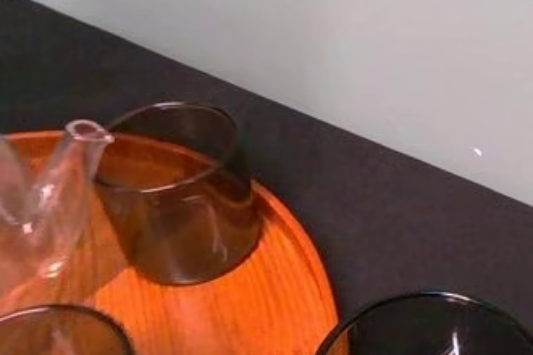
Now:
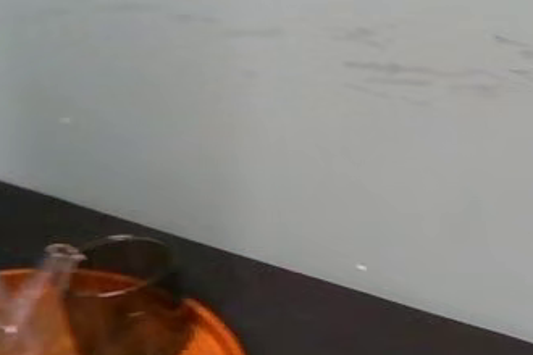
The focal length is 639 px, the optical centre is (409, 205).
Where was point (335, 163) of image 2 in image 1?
[453, 12]
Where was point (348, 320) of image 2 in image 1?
[457, 222]
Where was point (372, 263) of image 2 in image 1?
[491, 149]
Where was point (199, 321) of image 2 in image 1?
[271, 216]
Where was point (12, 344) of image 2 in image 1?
[32, 246]
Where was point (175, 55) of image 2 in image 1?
out of view
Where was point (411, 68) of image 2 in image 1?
out of view
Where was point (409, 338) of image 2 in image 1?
out of view
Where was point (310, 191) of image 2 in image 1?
[417, 48]
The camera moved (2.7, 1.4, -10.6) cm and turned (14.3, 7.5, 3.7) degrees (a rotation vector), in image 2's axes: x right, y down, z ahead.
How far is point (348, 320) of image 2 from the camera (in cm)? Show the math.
Same point in image 1: (457, 222)
Lens distortion: small
Without the rotation = (457, 222) rotated by (-14.3, -7.5, -3.7) degrees = (379, 386)
Shift in y = 386 - 320 = 66 px
Pixels from centre = 386 - 205 = 181 px
Depth = (focal length * move down - pixels from centre * move ahead) / shift = (639 * 1.4 - 181 * (-10.6)) / 66 = (894.6 - (-1918.6)) / 66 = 2813.2 / 66 = 42.6 cm
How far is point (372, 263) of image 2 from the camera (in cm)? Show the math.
Same point in image 1: (491, 149)
Lens distortion: small
Without the rotation = (491, 149) rotated by (-14.3, -7.5, -3.7) degrees = (408, 307)
Shift in y = 307 - 263 = 44 px
Pixels from centre = 307 - 205 = 102 px
Depth = (focal length * move down - pixels from centre * move ahead) / shift = (639 * 1.4 - 102 * (-10.6)) / 44 = (894.6 - (-1081.2)) / 44 = 1975.8 / 44 = 44.9 cm
